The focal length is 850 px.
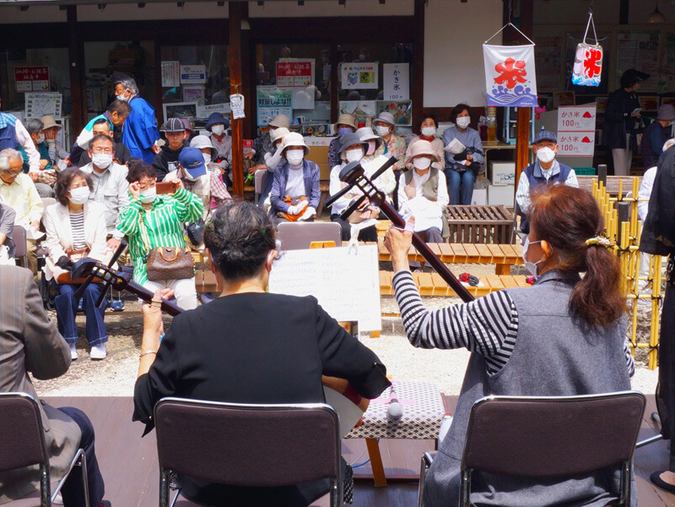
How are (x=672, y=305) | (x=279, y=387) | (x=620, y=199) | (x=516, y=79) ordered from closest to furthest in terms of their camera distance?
(x=279, y=387), (x=672, y=305), (x=620, y=199), (x=516, y=79)

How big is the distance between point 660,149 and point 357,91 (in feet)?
12.8

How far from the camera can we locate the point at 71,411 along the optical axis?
9.85 ft

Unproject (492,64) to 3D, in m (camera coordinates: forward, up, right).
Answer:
(8.77, 1.95, 1.60)

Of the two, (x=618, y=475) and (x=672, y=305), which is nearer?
(x=618, y=475)

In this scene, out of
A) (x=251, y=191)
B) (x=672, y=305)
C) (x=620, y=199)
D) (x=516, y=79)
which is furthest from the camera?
(x=251, y=191)

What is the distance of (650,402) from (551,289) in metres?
2.32

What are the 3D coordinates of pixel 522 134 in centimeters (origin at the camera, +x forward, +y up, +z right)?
(918, 128, 201)

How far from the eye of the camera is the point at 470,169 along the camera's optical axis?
1017 cm

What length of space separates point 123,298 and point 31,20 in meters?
5.64

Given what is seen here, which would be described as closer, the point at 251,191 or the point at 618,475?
the point at 618,475

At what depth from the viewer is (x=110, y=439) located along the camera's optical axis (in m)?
4.01

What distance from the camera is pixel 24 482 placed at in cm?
260

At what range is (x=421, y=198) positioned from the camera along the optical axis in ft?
26.5

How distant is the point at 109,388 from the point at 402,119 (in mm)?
6690

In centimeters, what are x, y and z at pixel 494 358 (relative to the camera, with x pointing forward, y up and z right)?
(244, -30, 45)

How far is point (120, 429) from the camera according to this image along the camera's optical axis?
413 cm

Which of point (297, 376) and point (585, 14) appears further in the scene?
point (585, 14)

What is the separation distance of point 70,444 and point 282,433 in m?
0.92

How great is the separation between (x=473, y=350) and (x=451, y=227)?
20.4 ft

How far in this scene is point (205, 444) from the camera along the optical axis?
2283mm

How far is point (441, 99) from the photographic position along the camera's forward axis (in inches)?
433

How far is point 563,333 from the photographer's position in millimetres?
2395
